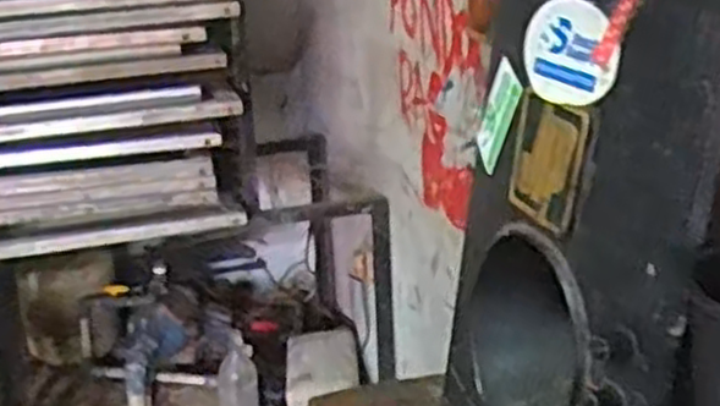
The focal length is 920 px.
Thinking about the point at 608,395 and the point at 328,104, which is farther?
the point at 328,104

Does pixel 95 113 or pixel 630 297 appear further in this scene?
pixel 95 113

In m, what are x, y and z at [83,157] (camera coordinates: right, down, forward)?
(-0.527, -0.087, 1.714)

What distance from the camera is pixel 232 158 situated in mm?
1795

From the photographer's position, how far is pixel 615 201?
404 mm

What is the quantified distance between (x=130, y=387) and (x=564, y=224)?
1959 millimetres

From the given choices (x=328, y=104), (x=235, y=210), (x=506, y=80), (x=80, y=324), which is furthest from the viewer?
(x=328, y=104)

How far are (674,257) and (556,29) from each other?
127mm

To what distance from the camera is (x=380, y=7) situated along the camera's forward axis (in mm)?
1932

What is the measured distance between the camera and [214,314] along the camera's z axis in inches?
91.61

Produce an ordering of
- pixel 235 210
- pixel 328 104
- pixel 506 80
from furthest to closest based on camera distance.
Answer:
pixel 328 104
pixel 235 210
pixel 506 80

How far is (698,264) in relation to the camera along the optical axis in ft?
1.219

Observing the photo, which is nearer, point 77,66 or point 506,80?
point 506,80

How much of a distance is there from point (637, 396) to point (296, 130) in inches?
85.86

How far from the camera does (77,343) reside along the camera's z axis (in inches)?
89.86

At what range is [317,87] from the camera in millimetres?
2516

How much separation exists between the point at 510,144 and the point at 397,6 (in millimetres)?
1314

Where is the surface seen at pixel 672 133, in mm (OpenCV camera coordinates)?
(125, -28, 378)

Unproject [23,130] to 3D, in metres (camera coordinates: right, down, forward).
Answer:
(-0.610, -0.132, 1.622)

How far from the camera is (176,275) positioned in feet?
8.106

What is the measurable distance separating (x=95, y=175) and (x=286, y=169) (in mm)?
1026

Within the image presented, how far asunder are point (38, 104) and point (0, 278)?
388 mm

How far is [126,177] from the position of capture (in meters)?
1.649
